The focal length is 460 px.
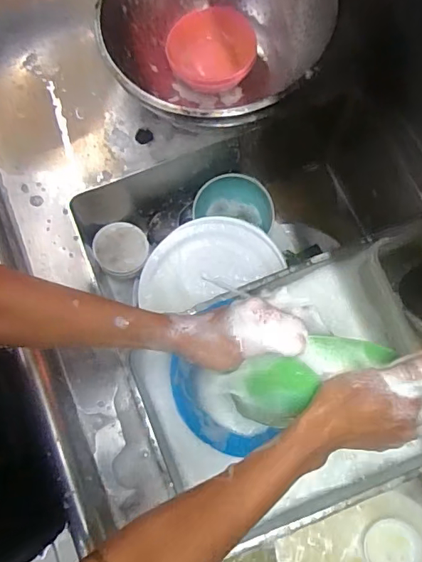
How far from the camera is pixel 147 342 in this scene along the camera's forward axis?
45.0 cm

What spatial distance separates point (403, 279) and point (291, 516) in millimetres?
361

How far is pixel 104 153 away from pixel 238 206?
0.861ft

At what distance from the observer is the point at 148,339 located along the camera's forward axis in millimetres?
448

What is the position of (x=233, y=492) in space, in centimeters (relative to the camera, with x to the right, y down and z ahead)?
(1.9, 18.5, 39.1)

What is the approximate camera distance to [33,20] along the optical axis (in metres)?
0.838

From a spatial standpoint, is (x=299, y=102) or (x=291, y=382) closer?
(x=291, y=382)

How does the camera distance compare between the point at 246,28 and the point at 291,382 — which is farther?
the point at 246,28

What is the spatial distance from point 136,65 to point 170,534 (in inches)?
26.29

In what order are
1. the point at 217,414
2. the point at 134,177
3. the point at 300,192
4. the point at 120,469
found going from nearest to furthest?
the point at 120,469
the point at 217,414
the point at 134,177
the point at 300,192

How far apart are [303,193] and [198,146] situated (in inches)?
10.71

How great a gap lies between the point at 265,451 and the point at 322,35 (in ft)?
2.140

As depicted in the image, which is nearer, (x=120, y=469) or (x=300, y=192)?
(x=120, y=469)

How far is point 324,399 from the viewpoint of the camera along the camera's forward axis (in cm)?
41.8

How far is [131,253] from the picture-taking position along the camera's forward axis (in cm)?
85.8

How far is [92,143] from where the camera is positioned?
29.95 inches

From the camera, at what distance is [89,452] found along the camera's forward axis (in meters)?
0.608

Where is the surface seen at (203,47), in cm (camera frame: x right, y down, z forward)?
(-1.3, -38.0, 78.8)

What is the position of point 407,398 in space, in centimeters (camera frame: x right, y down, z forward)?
(17.5, 10.6, 41.0)

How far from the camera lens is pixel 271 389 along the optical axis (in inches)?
18.25

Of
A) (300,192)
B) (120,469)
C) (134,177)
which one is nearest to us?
(120,469)

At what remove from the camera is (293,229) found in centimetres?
92.3

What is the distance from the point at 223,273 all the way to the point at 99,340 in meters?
0.403
